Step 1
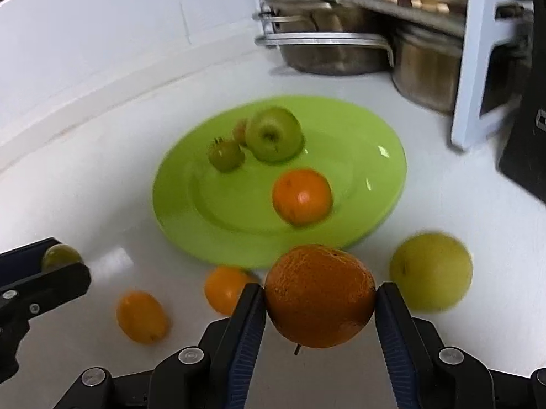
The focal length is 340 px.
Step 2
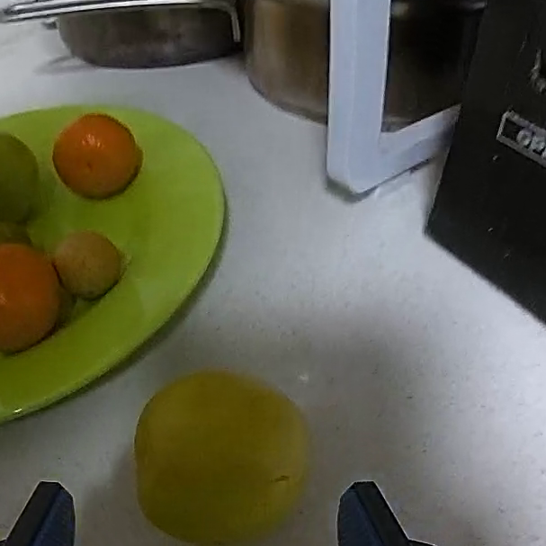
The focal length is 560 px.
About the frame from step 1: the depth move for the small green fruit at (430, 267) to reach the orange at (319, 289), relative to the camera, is closer
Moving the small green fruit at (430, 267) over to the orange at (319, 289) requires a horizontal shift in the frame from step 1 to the left.
